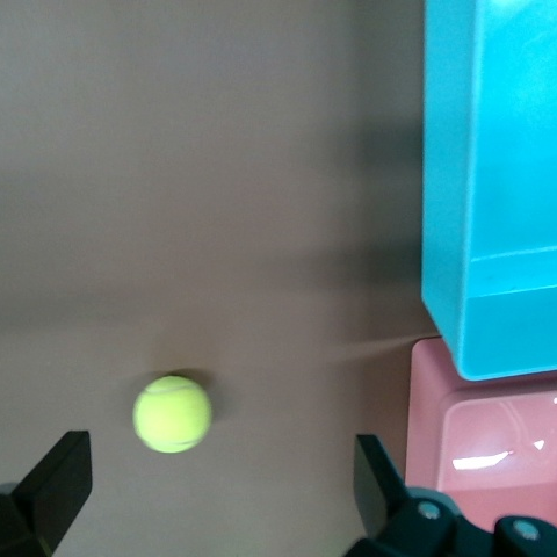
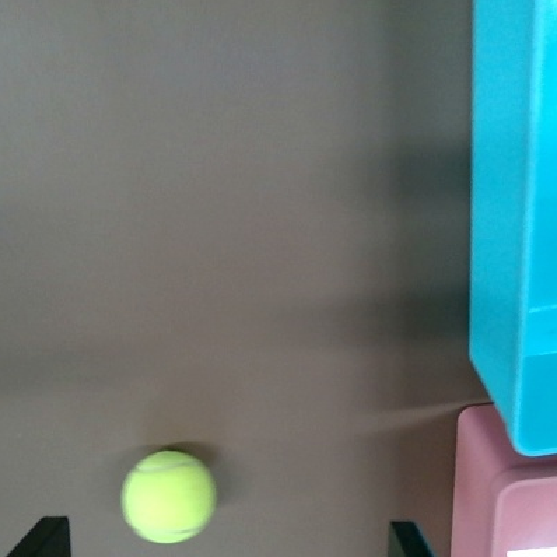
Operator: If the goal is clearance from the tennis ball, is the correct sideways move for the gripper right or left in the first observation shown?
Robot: right
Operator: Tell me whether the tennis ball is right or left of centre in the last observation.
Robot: left
